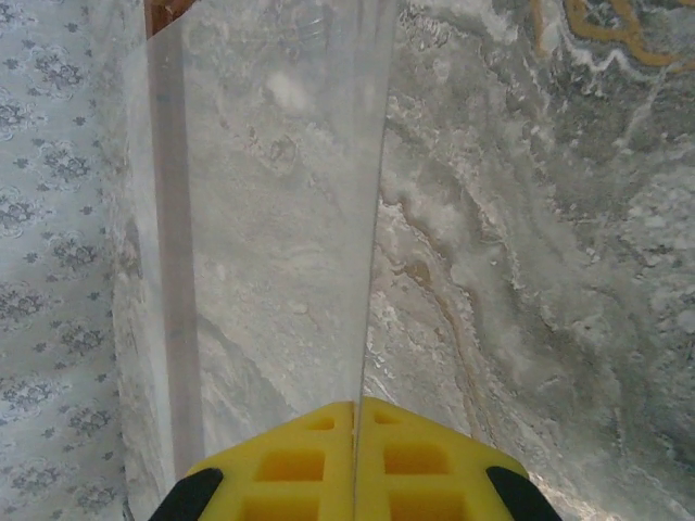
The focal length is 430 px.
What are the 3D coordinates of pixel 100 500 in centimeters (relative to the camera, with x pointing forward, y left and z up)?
(59.3, 35.1, -33.9)

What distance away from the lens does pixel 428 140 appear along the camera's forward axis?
0.119 meters

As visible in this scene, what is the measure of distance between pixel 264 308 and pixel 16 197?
48.7 centimetres

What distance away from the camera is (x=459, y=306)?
0.381ft

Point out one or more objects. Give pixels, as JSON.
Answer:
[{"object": "clear sheet", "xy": [272, 216]}]

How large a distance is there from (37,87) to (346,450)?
63.9 centimetres

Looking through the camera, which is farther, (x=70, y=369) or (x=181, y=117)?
(x=70, y=369)

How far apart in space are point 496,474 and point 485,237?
2.41 inches

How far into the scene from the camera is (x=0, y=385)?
515 millimetres

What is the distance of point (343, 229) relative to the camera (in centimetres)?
15.3

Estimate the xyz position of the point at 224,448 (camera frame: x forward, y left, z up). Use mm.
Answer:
(267, 79, -119)

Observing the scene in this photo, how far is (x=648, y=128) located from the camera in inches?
3.10

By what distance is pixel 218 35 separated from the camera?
8.66 inches

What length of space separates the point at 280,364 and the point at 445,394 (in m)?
0.097

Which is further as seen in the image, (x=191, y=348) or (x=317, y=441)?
(x=191, y=348)

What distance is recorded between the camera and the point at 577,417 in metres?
0.094

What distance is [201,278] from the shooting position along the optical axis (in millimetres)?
271

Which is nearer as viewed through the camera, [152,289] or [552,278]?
[552,278]
